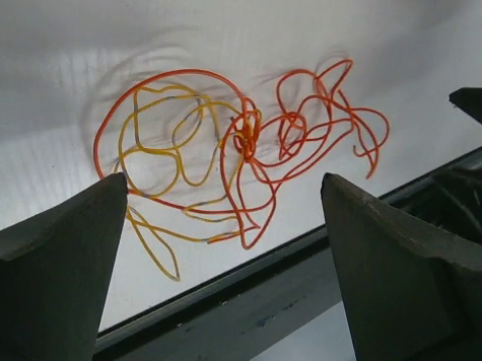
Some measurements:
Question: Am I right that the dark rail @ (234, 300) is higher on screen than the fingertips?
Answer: No.

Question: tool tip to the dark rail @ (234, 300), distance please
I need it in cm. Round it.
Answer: 22 cm.

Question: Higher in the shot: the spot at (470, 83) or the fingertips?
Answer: The spot at (470, 83).

